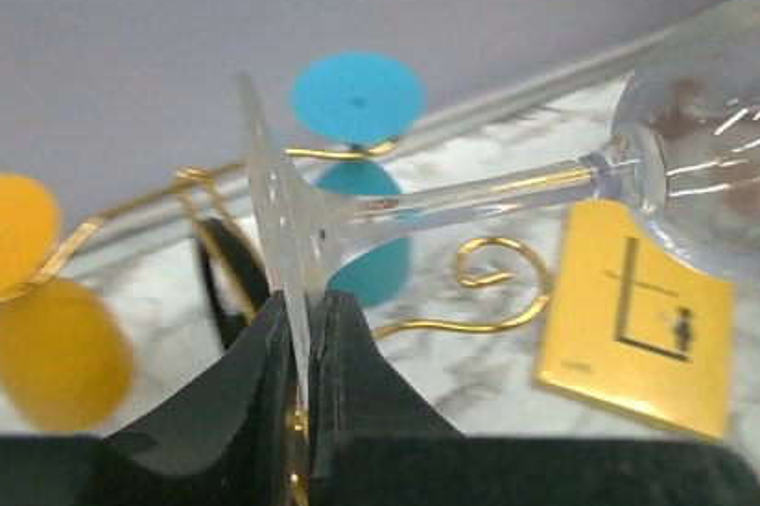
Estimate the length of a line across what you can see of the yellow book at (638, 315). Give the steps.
Real size ~ 15.0 cm
Edges: (554, 297), (731, 335)
Size in the image = sqrt((731 - 554)**2 + (335 - 297)**2) = 181 px
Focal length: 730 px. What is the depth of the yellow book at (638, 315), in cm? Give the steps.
Distance from the camera = focal length * real size / size in the image = 730 * 15.0 / 181 = 60.5 cm
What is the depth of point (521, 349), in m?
0.60
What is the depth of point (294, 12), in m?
0.57
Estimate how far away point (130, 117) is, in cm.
57.7
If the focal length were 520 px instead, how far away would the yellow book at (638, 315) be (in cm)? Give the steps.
Distance from the camera = focal length * real size / size in the image = 520 * 15.0 / 181 = 43.1 cm
